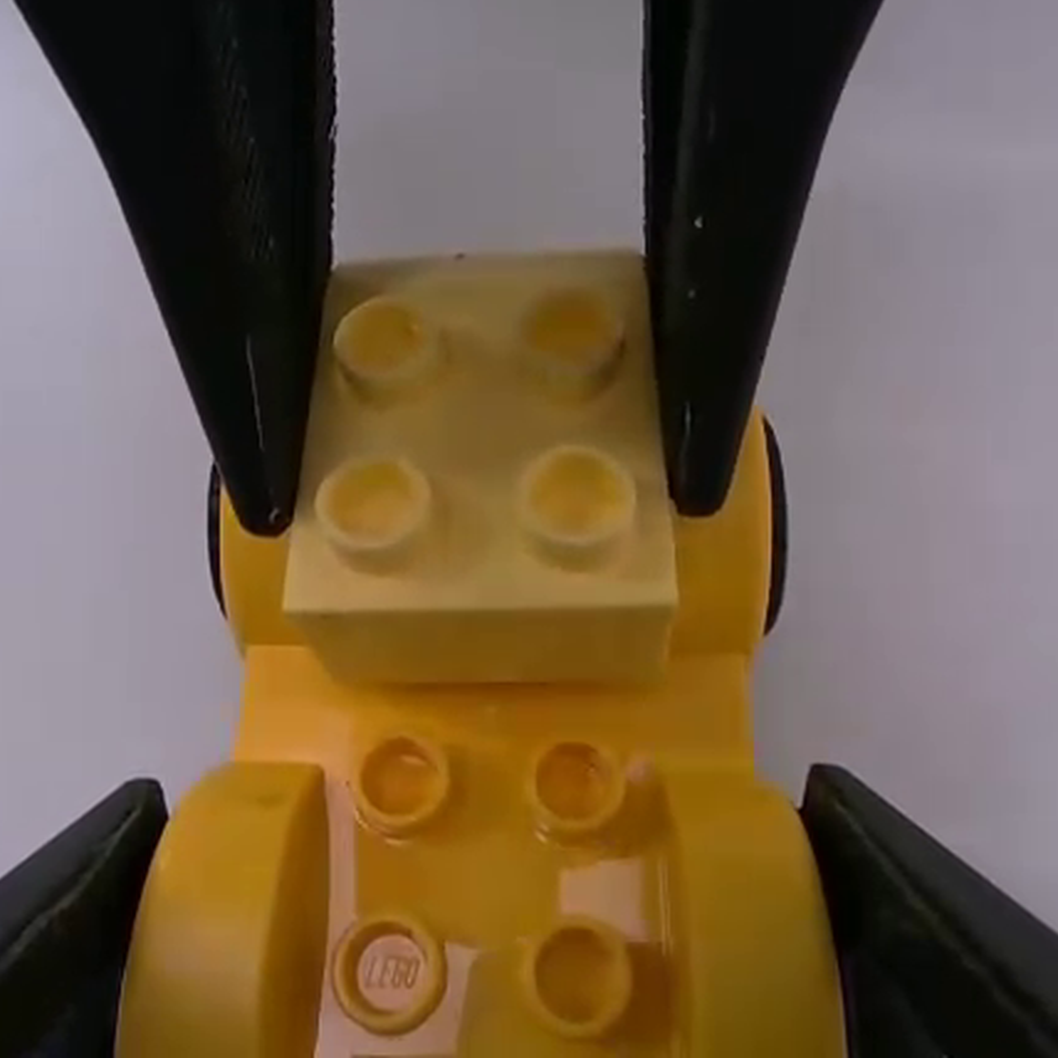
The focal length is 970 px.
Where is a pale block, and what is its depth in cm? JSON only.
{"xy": [478, 478], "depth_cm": 8.9}
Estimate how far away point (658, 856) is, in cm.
9.3
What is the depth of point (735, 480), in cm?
10.1
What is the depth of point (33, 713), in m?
0.118
